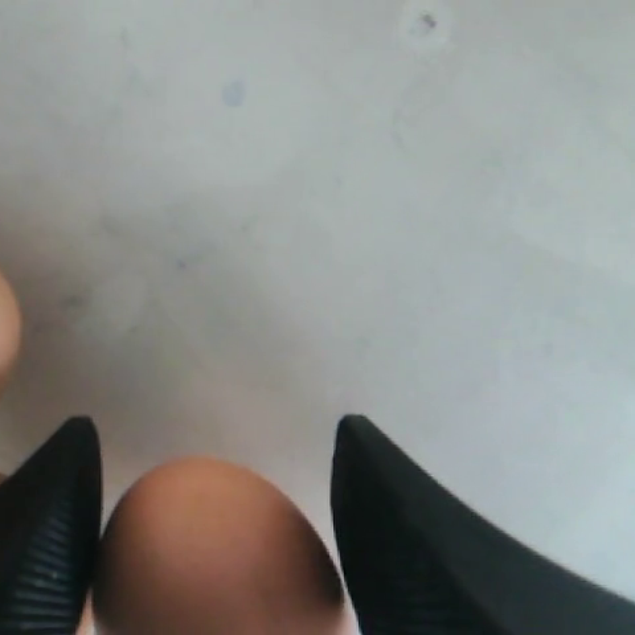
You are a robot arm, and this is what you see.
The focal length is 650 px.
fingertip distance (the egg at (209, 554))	26 mm
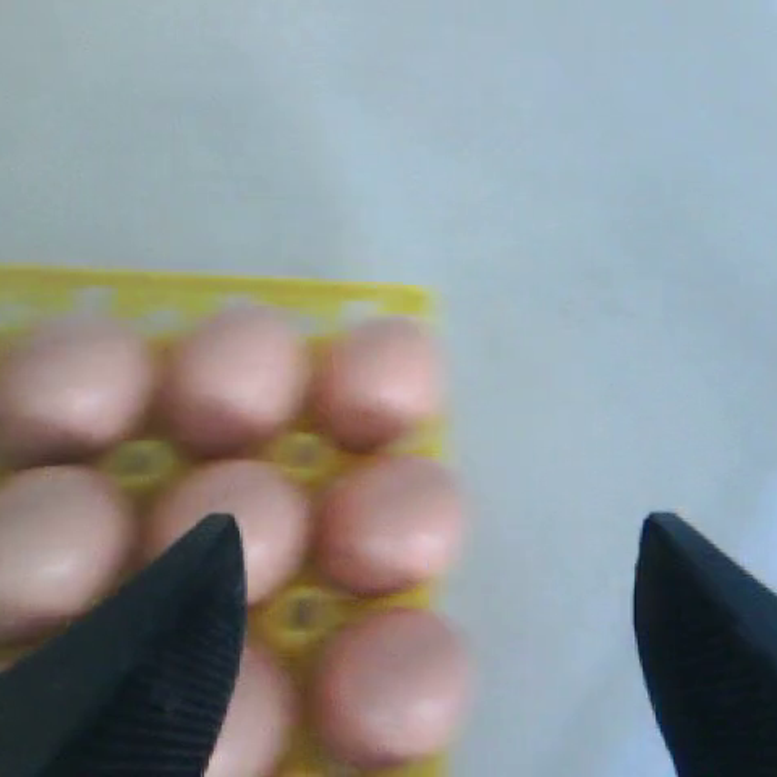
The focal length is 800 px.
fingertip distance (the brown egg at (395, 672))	108 mm
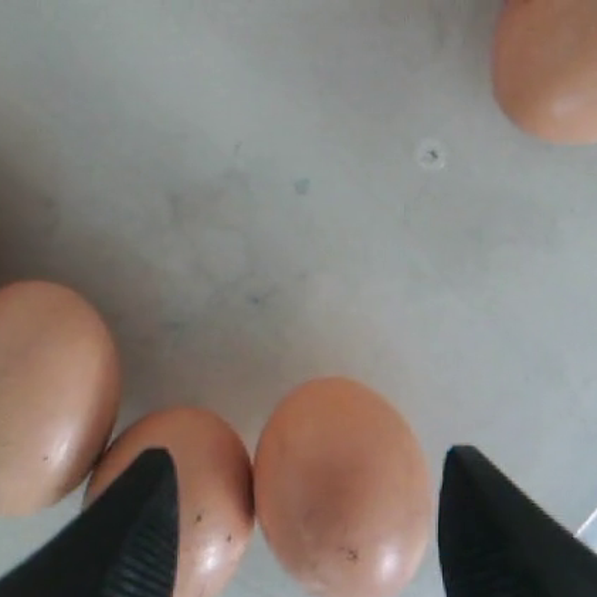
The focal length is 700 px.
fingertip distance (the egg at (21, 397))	71 mm
